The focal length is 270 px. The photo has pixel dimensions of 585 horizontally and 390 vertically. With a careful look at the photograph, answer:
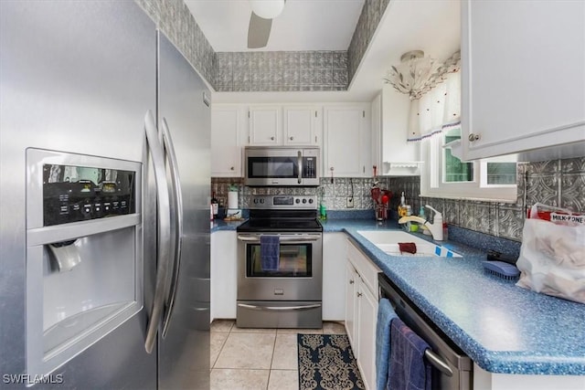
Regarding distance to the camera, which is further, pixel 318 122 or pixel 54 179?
pixel 318 122

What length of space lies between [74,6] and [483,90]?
1.17m

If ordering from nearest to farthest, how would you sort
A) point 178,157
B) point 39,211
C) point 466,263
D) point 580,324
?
point 39,211
point 580,324
point 178,157
point 466,263

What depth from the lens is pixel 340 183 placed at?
9.84 feet

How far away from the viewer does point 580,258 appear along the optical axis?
30.0 inches

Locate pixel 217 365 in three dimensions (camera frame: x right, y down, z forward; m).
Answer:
(-0.53, 1.21, 1.88)

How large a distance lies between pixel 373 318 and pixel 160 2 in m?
2.21

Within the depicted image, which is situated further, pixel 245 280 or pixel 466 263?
pixel 245 280

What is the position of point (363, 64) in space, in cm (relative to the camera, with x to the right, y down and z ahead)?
(51, -95, 193)

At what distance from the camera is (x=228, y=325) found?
7.97ft

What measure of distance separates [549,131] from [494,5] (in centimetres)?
49

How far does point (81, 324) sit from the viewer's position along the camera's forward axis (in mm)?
591

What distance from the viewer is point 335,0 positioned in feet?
6.06

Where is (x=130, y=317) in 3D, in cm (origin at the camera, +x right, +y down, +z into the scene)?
(-43, 32, 70)

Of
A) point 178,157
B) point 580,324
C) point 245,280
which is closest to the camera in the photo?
point 580,324

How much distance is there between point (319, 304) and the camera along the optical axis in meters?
2.34

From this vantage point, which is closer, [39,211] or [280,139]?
[39,211]

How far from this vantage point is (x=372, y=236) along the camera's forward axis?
2.19 metres

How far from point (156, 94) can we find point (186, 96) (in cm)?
20

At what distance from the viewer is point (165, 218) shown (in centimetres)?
77

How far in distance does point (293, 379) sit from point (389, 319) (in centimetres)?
109

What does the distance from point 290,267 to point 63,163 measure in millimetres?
2017

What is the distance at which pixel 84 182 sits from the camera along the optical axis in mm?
576
